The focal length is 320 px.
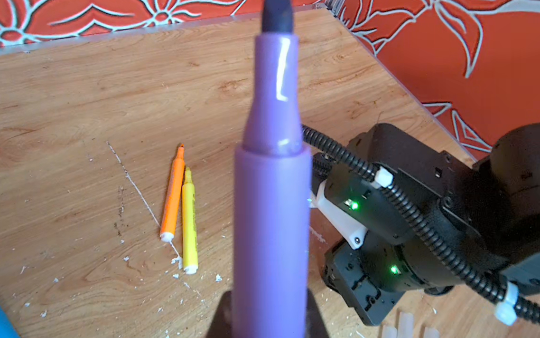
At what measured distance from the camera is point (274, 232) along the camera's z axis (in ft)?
0.190

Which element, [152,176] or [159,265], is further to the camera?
[152,176]

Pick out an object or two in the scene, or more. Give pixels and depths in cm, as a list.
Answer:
- purple pen (273, 196): 5.6 cm
- orange pen (174, 190): 39.1 cm

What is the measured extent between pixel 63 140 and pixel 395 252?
1.280 ft

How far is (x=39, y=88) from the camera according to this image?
41.4 cm

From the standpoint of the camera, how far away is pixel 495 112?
0.630m

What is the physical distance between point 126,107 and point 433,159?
1.290 feet

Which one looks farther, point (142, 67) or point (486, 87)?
point (486, 87)

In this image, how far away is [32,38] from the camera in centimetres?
46.1

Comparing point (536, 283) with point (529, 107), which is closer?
point (536, 283)

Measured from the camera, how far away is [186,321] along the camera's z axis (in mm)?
342

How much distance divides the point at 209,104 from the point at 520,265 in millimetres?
408

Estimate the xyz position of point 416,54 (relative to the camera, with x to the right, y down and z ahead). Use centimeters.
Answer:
(32.8, -24.3, 70.3)

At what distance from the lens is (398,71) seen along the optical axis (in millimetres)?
751

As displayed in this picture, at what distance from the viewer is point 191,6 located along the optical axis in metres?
0.581

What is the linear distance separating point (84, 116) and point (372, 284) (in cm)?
39.4

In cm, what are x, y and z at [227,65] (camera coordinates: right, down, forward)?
(-7.5, -17.2, 54.6)

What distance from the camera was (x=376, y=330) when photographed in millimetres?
398
